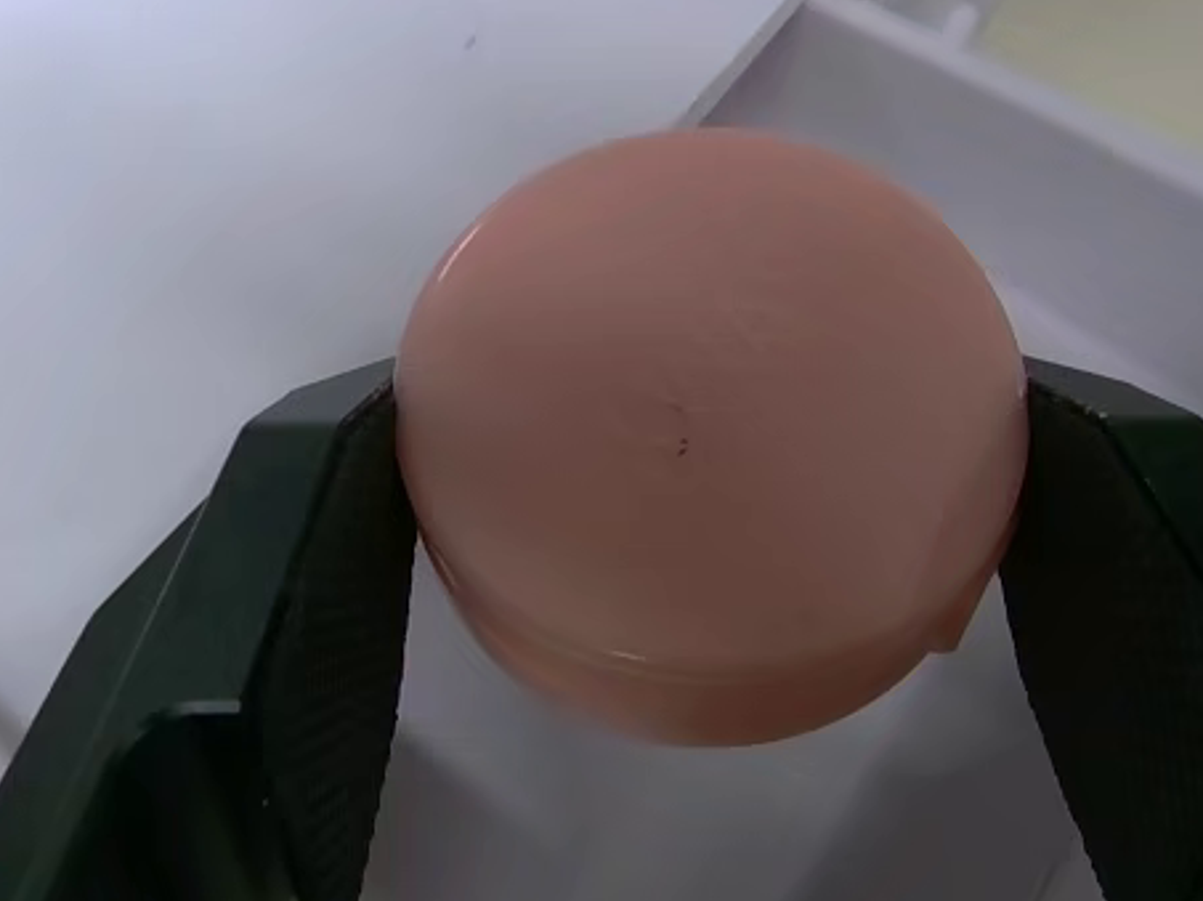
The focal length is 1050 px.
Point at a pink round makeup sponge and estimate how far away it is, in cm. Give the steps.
Position in the image: (713, 415)
Edge pixels: (438, 571), (992, 294)
Size in the image = sqrt((992 - 438)**2 + (571 - 294)**2) = 619 px
Real size ~ 4.9 cm
Distance = focal length * real size / size in the image = 1050 * 4.9 / 619 = 8.3 cm
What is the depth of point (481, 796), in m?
0.133
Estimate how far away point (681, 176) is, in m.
0.091
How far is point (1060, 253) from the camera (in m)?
0.159
